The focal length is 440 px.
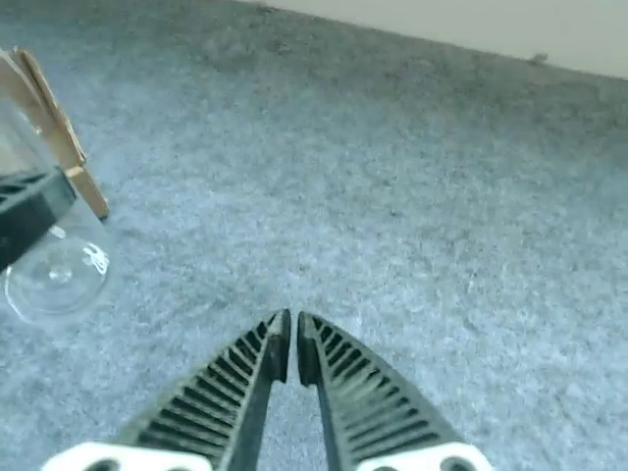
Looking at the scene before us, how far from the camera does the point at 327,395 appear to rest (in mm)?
94

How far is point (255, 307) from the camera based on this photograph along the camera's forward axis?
0.814ft

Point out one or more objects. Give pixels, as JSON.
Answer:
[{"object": "box", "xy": [58, 129]}]

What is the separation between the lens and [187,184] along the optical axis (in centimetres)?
30.2

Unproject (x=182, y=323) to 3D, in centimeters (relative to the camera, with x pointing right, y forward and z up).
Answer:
(-7.8, 24.2, -4.8)

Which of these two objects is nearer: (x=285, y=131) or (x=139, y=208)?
(x=139, y=208)

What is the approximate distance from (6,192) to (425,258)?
213mm

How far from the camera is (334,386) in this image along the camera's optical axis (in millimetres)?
97

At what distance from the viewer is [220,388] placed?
0.093 meters

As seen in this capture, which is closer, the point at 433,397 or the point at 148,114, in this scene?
the point at 433,397

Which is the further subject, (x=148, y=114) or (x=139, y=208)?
(x=148, y=114)

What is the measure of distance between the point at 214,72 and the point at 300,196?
0.158 meters

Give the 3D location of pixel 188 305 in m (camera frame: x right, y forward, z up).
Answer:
(-0.076, 0.248, -0.039)

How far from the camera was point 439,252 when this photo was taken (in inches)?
10.66

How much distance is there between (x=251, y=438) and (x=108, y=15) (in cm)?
46.4

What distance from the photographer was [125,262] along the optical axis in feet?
0.868

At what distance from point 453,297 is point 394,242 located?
0.160ft

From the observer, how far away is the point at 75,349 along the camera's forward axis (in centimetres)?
23.3
